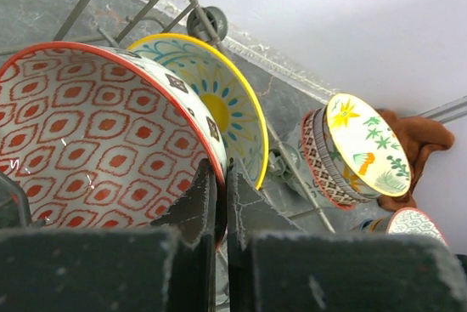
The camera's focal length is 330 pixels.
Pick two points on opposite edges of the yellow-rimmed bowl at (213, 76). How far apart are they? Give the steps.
True span ~ 9.1 cm
Edge pixels: (159, 34), (267, 150)
Span in the image = sqrt((267 - 159)**2 + (150 - 34)**2) = 158 px
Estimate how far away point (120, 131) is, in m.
0.184
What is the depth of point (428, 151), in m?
0.700
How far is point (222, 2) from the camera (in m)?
0.360
